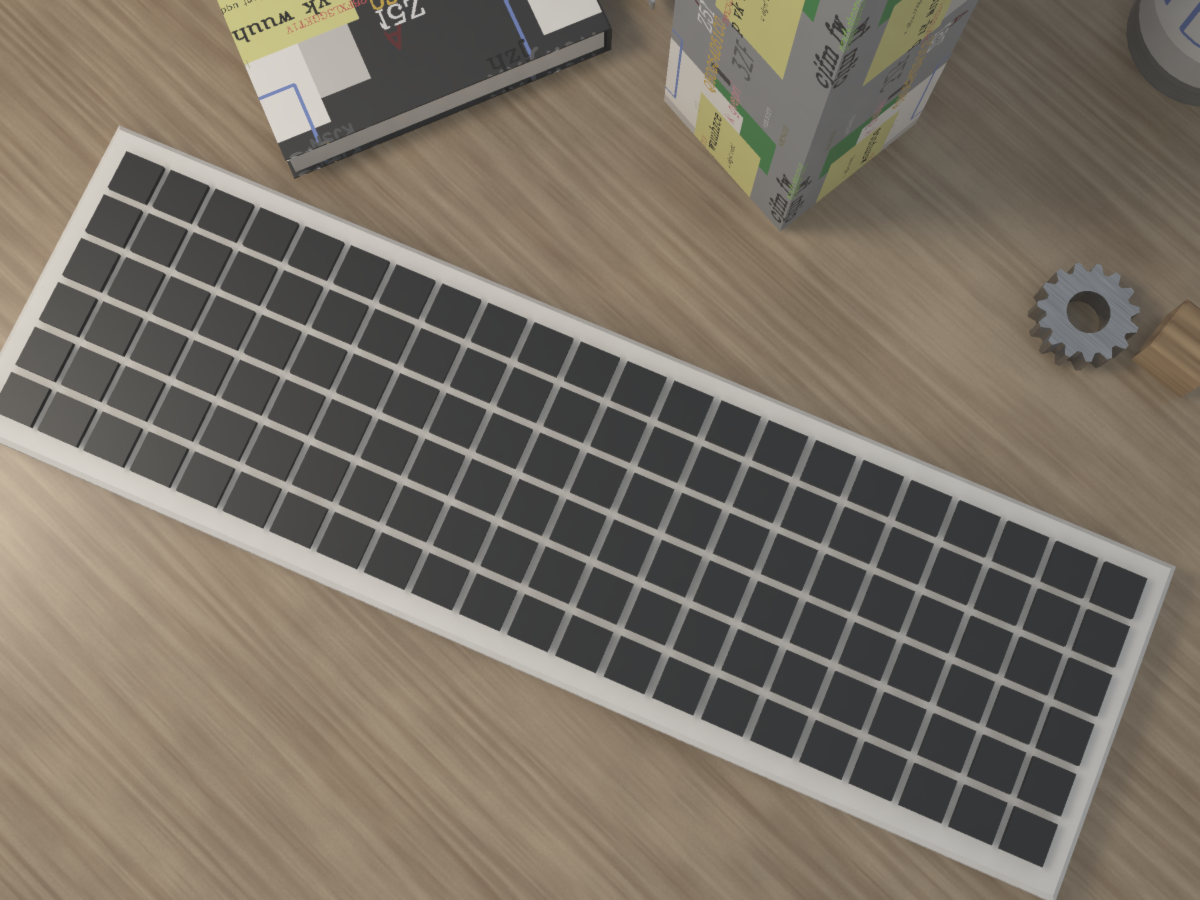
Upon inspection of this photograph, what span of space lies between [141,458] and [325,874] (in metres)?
0.17

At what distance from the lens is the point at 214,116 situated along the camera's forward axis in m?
0.62

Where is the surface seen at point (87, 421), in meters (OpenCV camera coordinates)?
(-0.190, -0.011, 0.581)

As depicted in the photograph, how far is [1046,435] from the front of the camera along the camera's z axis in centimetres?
59.9

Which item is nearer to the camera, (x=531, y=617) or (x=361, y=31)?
(x=531, y=617)

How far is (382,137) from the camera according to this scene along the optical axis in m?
0.62

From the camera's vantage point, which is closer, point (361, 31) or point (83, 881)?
point (83, 881)

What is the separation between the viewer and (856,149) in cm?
58.5

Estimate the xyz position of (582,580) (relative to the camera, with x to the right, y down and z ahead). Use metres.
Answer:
(-0.006, 0.048, 0.573)

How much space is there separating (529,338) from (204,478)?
13.0 centimetres

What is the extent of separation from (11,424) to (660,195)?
26.1 cm

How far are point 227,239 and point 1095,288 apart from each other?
33.1 centimetres

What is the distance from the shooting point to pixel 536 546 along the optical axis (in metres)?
0.57

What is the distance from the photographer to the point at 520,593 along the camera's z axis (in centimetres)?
57.2

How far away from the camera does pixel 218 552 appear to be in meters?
0.59

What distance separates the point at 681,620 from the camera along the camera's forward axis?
0.57 meters

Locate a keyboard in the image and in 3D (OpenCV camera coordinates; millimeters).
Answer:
(584, 509), at (-6, 22, 575)
